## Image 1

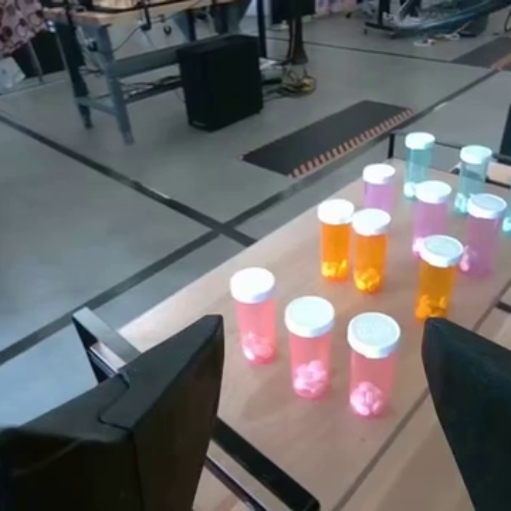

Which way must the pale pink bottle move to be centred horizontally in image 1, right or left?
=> Left
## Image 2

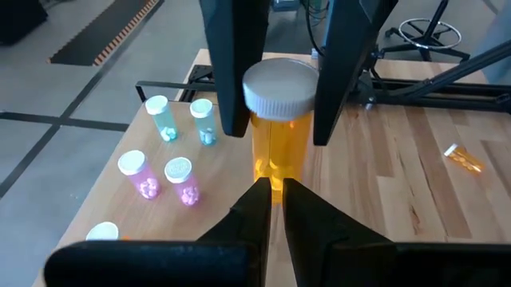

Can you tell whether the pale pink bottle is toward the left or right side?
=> Left
